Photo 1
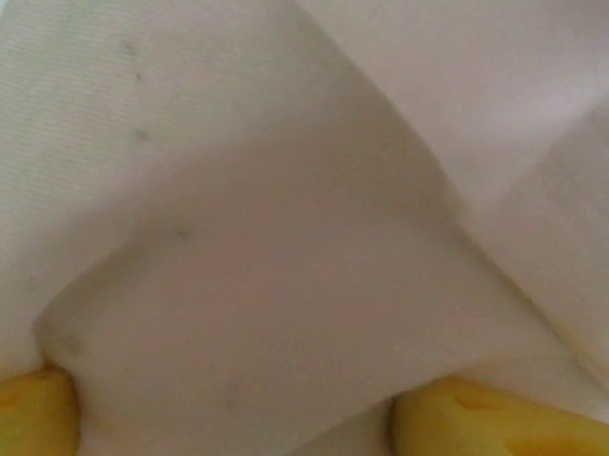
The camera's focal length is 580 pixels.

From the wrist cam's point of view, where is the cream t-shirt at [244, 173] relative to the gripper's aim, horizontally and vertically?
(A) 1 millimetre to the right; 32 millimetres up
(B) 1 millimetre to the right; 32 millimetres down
A
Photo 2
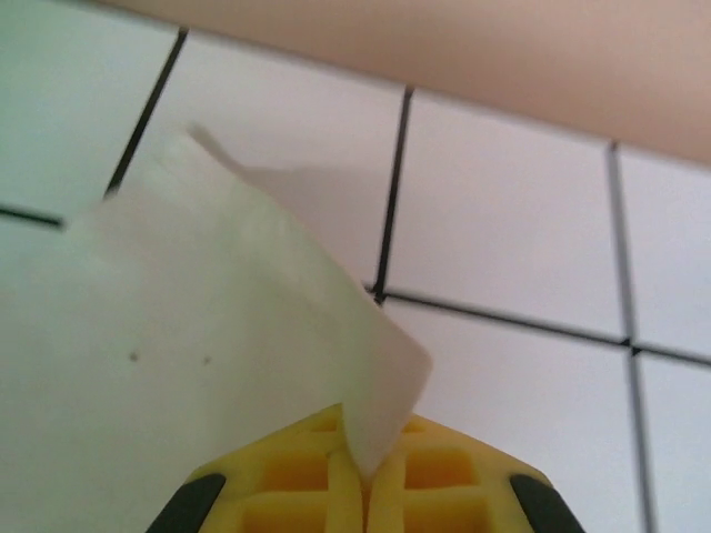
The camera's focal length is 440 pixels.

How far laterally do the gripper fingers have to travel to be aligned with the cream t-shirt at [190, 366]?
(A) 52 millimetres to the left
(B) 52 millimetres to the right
A
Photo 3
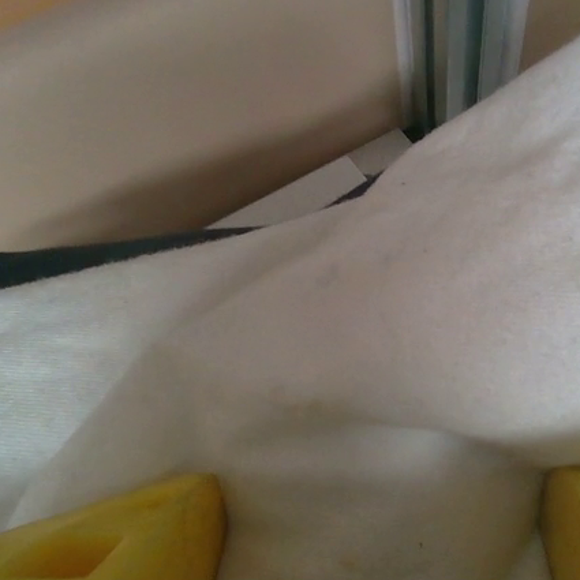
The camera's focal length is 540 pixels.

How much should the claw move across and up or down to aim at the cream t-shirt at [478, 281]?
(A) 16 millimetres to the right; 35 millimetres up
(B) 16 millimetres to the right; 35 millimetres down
A
